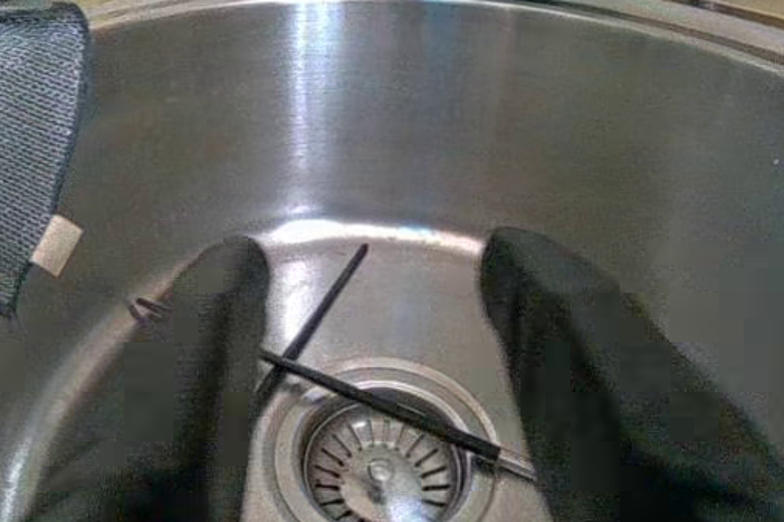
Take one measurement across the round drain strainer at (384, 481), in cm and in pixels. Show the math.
Physical size ≈ 8.3 cm
Endpoints: (306, 447), (451, 510)
Size in pixels = √((451 - 306)² + (510 - 447)²) = 158 px
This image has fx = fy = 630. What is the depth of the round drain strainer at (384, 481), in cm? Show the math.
Depth = focal length × physical size / size in pixels = 630 × 8.3 / 158 = 33.1 cm
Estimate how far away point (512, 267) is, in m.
0.09
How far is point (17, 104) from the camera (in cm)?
27.8
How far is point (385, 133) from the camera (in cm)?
40.3
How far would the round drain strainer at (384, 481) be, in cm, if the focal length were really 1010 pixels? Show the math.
Depth = focal length × physical size / size in pixels = 1010 × 8.3 / 158 = 53.1 cm
